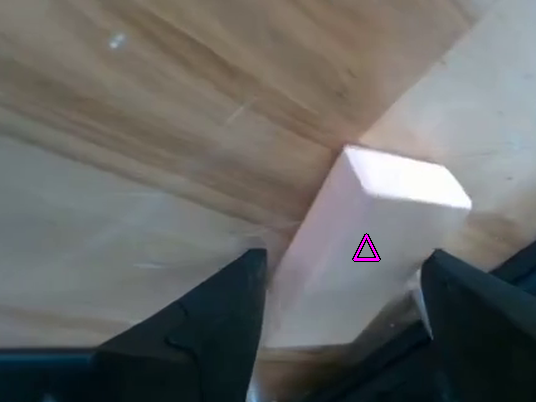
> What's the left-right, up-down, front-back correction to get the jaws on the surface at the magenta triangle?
Right by 0.2 centimetres, up by 1.2 centimetres, back by 1.3 centimetres.
